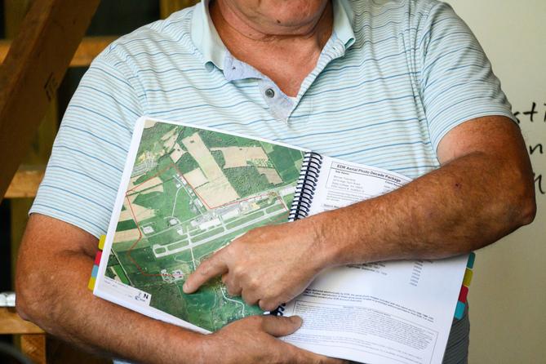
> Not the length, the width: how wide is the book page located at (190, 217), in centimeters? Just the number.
26
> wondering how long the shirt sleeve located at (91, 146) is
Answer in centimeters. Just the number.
24
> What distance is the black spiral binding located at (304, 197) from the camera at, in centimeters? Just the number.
149
